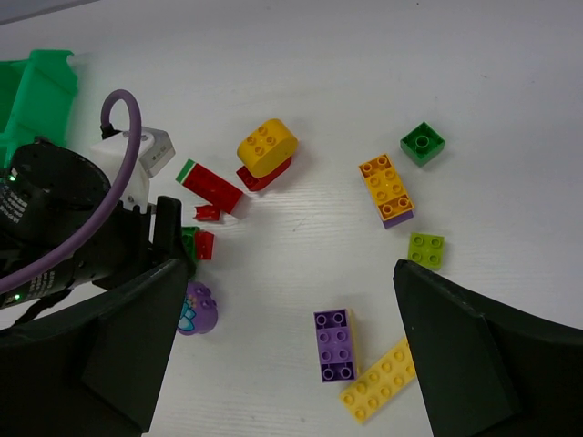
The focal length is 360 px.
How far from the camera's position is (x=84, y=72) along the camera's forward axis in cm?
57.5

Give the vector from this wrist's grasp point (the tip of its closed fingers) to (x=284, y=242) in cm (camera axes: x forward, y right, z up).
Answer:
(25.7, -0.4, -0.8)

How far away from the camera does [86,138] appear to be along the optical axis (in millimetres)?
538

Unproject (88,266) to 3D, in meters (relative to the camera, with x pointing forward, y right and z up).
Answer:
(0.277, -0.155, -0.038)

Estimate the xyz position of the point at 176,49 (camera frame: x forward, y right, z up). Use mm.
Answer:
(527, -166, 247)

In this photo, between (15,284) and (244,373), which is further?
(244,373)

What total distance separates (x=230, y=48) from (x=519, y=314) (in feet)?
1.650

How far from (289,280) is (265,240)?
0.054 m

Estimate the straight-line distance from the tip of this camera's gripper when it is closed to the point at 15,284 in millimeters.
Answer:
174

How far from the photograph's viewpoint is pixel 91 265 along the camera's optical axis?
279mm

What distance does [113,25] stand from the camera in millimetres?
581

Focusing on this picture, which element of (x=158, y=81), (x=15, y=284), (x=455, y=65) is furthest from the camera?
(x=158, y=81)

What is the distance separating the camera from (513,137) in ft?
1.182

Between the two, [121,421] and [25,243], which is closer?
[121,421]

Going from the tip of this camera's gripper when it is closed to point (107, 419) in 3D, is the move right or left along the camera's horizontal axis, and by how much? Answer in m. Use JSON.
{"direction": "left", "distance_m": 0.045}

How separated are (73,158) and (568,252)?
0.414 m

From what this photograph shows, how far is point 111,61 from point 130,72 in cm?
4.9

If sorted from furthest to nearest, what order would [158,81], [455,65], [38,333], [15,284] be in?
[158,81] → [455,65] → [15,284] → [38,333]

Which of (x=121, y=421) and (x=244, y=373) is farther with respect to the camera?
(x=244, y=373)

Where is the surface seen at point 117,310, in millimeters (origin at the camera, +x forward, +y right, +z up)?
(93, -44, -25)

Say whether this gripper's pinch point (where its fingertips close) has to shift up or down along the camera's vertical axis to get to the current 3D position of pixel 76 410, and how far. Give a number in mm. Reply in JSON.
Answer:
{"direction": "down", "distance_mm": 21}

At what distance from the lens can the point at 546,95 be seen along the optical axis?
360 mm

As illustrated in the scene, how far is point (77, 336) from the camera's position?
0.077m

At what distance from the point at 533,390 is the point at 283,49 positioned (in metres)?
0.480

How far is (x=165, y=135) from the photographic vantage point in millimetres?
321

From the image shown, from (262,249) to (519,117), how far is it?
30.4 cm

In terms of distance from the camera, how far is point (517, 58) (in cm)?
37.7
